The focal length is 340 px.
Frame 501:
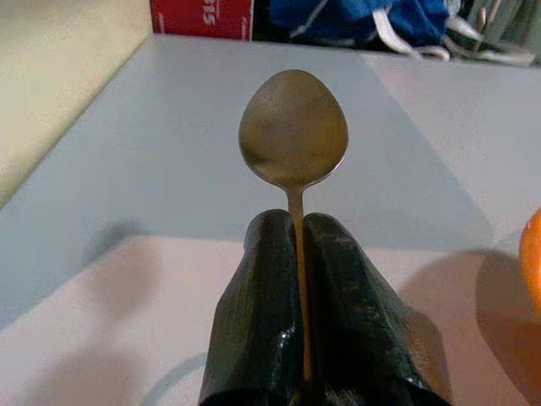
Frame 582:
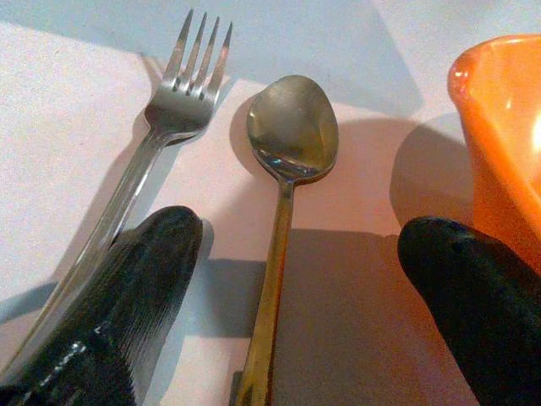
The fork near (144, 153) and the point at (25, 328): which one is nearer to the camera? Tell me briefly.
I'd say the point at (25, 328).
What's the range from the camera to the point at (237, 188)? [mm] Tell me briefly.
That's 117 mm.
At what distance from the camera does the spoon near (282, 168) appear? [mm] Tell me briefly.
123 mm or so.
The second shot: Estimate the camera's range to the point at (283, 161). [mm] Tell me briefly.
124 mm or so.
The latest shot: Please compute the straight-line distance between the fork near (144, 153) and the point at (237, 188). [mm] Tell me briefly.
About 33 mm apart.
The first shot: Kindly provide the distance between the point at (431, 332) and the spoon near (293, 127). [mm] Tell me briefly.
Approximately 125 mm.
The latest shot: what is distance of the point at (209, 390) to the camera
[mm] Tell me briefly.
The camera is 80 mm from the point at (209, 390).
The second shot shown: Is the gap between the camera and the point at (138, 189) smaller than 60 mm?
no
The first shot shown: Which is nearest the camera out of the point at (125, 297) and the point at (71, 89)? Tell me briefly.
The point at (125, 297) is nearer the lens.
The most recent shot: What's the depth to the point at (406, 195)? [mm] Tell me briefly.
Depth: 137 mm.
